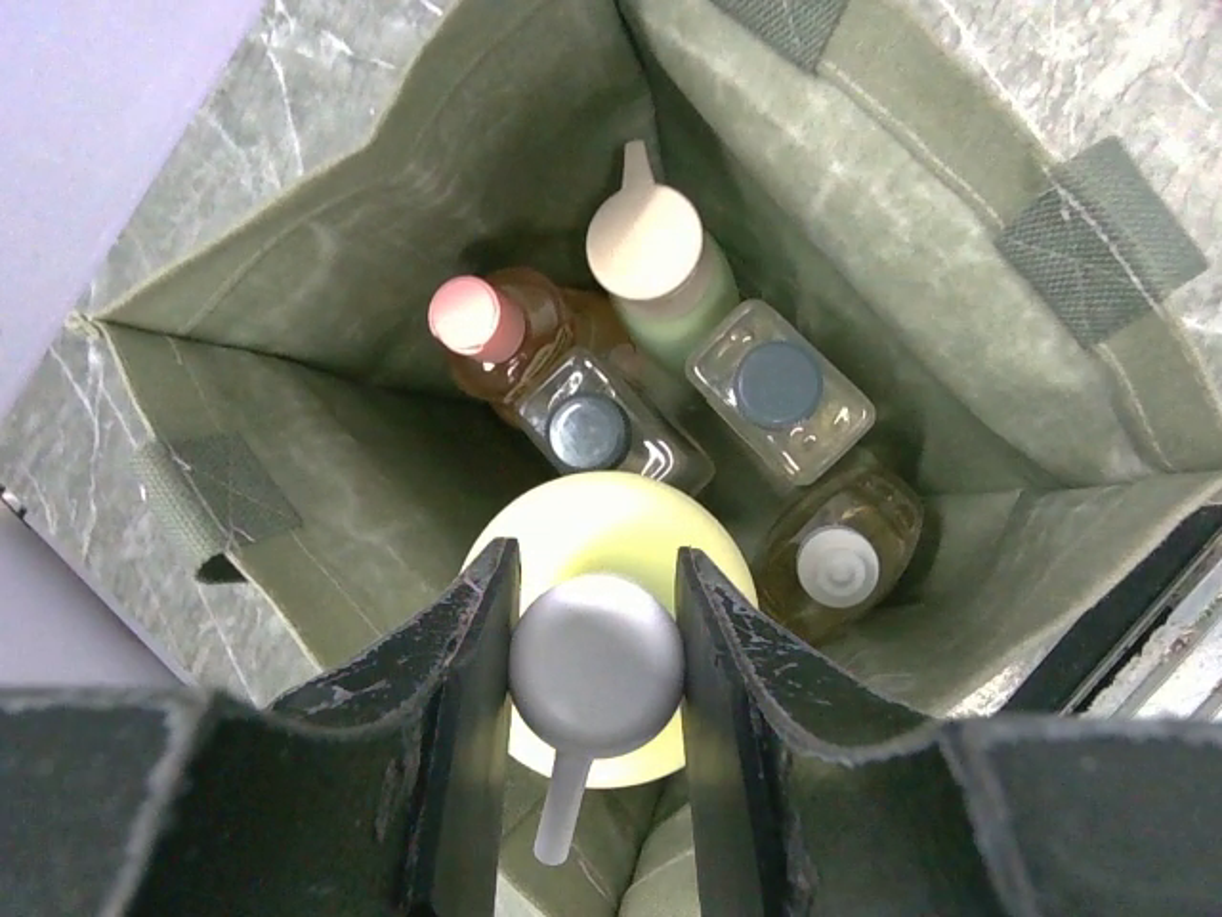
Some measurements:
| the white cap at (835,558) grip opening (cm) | 2.9 |
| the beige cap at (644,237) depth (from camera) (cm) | 30.2 |
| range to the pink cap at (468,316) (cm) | 29.5 |
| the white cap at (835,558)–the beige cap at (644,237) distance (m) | 0.146 |
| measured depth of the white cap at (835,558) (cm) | 27.3 |
